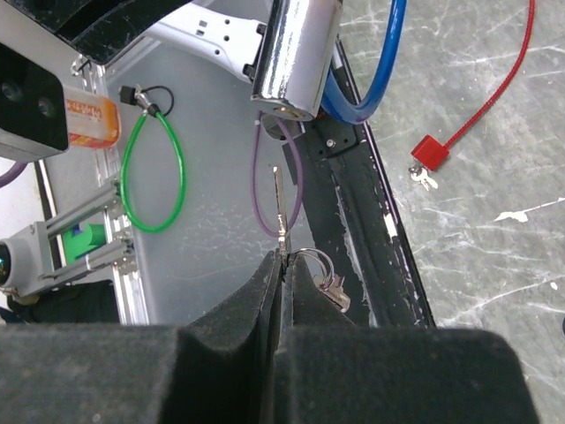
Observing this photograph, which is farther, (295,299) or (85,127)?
(85,127)

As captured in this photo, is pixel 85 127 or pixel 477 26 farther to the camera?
pixel 85 127

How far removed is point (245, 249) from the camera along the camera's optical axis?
24.10 inches

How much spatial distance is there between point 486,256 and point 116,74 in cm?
78.7

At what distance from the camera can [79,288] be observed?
930 mm

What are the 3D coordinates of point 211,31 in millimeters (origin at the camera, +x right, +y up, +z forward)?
(-78, 199, 423)

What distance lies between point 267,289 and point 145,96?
0.733 metres

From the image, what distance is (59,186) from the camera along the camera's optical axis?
251.4 centimetres

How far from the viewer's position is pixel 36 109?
0.175 m

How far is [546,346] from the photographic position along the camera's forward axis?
0.394 metres

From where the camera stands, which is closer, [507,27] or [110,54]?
[110,54]

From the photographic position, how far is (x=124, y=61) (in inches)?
31.92

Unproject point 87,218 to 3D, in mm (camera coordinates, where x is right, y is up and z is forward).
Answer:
(-425, -15, 854)

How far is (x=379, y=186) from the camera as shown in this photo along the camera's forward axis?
50.2 cm

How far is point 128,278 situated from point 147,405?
0.805m

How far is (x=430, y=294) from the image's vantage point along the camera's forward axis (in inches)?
18.16

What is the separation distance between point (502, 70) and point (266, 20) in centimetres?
36.5
